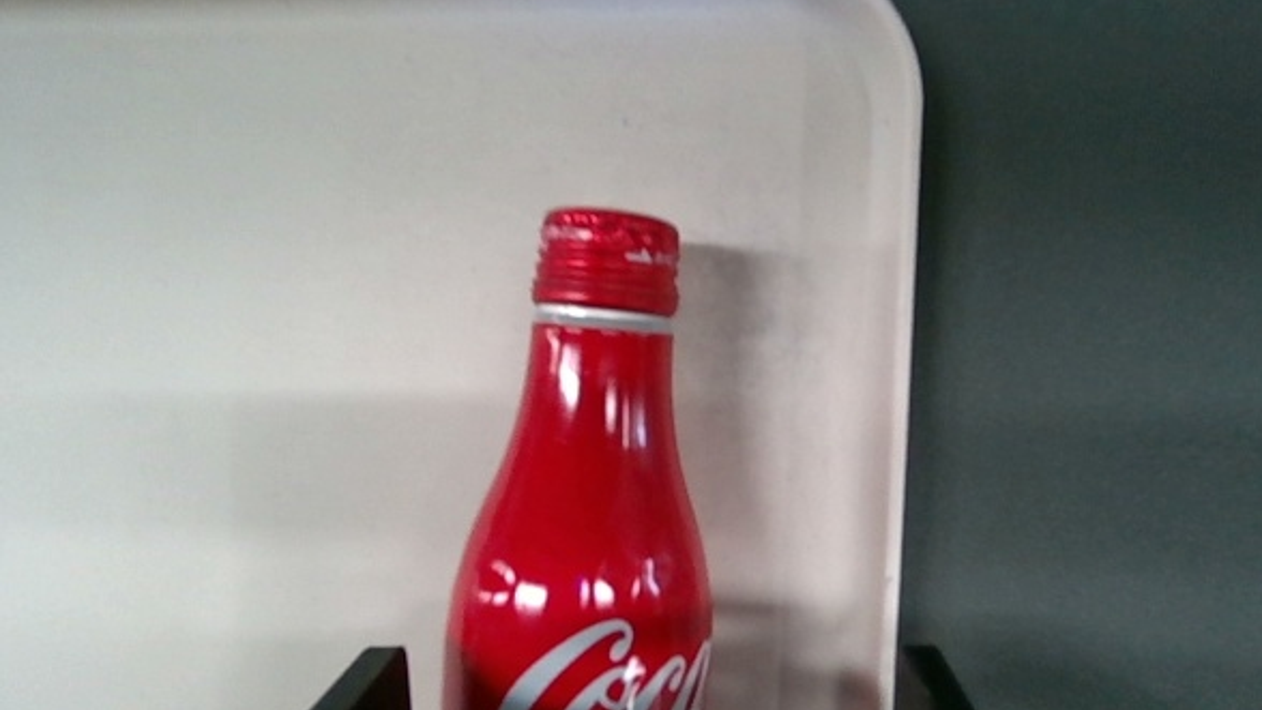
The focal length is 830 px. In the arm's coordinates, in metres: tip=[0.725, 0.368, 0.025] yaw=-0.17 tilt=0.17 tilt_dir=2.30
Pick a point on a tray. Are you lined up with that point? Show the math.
Tray: pixel (284, 168)
Going straight down, the gripper lands at: (644, 662)
Error right in the picture ≈ -0.100 m
Error up in the picture ≈ 0.108 m
Picture right, in the arm's axes = (cos(yaw), sin(yaw)) = (cos(-0.17), sin(-0.17)) = (0.986, -0.169)
Picture up, in the arm's axes = (-sin(yaw), cos(yaw)) = (0.169, 0.986)
Move = error right · picture right + error up · picture up = -0.100 · (0.986, -0.169) + 0.108 · (0.169, 0.986) = (-0.080, 0.123) m
Goal = tip + move = (0.725, 0.368) + (-0.080, 0.123) = (0.645, 0.491) m
Length of the move = √((-0.080)² + 0.123²) = 0.147 m
Lined up (within 0.02 m)? 0.147 ≥ 0.02, so no
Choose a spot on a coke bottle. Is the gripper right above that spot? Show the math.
Coke bottle: pixel (580, 614)
Going straight down, the gripper lands at: (644, 662)
Error right in the picture ≈ -0.008 m
Error up in the picture ≈ 0.014 m
Picture right, in the arm's axes = (cos(yaw), sin(yaw)) = (cos(-0.17), sin(-0.17)) = (0.986, -0.169)
Picture up, in the arm's axes = (-sin(yaw), cos(yaw)) = (0.169, 0.986)
Move = error right · picture right + error up · picture up = -0.008 · (0.986, -0.169) + 0.014 · (0.169, 0.986) = (-0.006, 0.015) m
Goal = tip + move = (0.725, 0.368) + (-0.006, 0.015) = (0.719, 0.383) m
Length of the move = √((-0.006)² + 0.015²) = 0.016 m
Lined up (within 0.02 m)? 0.016 < 0.02, so yes
